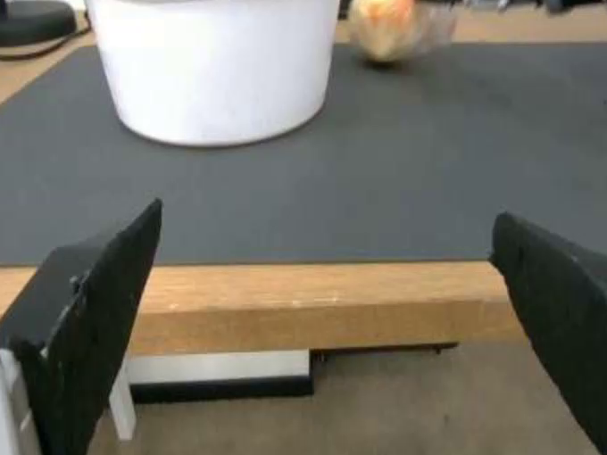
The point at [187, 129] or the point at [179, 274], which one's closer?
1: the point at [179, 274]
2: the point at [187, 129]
1
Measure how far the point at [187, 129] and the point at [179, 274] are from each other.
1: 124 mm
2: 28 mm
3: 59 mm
1
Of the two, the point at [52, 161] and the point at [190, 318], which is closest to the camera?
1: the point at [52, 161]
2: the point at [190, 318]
2
